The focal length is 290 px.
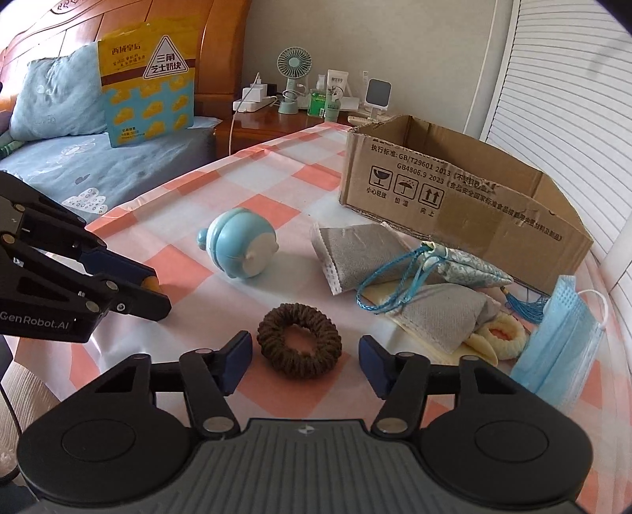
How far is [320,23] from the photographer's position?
0.722 metres

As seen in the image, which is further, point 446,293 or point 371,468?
point 446,293

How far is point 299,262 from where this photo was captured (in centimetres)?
22.5

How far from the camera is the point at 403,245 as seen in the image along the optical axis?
0.229m

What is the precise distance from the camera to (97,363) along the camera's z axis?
0.138 meters

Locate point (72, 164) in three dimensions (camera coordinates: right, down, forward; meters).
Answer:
(-0.576, -0.263, 0.510)

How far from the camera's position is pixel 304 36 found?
0.759m

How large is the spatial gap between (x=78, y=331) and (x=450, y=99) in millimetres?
1145

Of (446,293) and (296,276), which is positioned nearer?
(446,293)

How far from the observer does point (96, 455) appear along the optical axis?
0.038 meters

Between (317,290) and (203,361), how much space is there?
126mm

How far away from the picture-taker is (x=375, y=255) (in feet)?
0.673

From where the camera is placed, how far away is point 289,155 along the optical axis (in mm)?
377

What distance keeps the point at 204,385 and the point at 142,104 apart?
737 mm

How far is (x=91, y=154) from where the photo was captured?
546 mm

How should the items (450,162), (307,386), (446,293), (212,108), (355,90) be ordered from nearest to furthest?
(307,386)
(446,293)
(450,162)
(212,108)
(355,90)

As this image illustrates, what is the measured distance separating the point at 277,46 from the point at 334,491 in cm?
111.3

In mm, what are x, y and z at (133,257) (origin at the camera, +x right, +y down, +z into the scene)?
(-141, -12, 207)

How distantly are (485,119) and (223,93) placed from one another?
894 mm

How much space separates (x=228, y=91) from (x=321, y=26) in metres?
0.399

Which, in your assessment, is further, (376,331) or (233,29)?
(233,29)

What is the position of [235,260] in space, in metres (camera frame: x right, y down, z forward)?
(-0.046, -0.007, 0.182)

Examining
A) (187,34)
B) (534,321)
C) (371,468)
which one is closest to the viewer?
(371,468)
